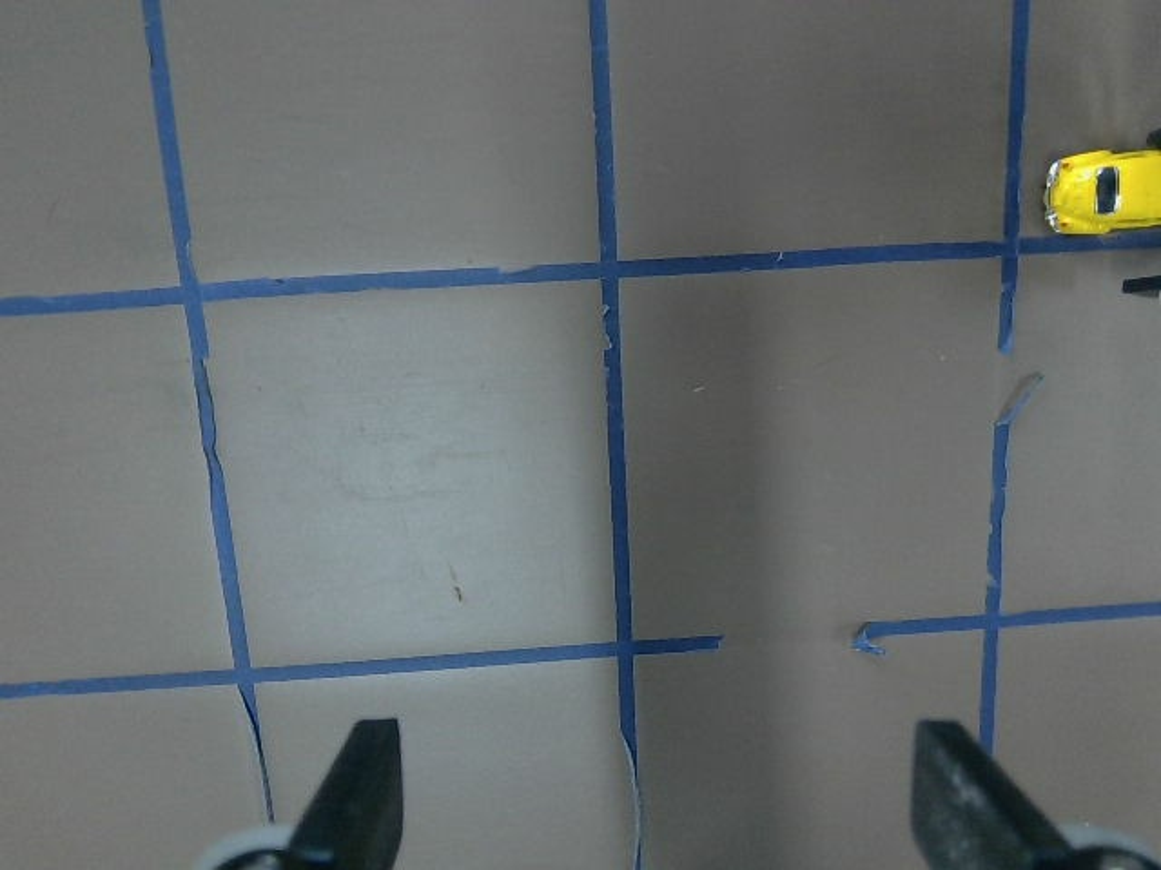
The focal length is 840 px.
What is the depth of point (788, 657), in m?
0.552
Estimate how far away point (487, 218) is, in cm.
48.6
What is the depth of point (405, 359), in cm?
50.0
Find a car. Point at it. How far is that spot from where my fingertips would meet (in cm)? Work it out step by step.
Where the fingertips would meet: at (650, 739), depth ~ 16.0 cm
Car: at (1098, 191), depth ~ 47.4 cm
Ahead = object depth - fingertip depth = 47.4 - 16.0 = 31.4 cm
Right of the fingertips ~ 27.7 cm
Down from the fingertips ~ -19.7 cm
Distance = sqrt(ahead**2 + right**2 + down**2) = sqrt(31.4**2 + 27.7**2 + (-19.7)**2) = 46.3 cm
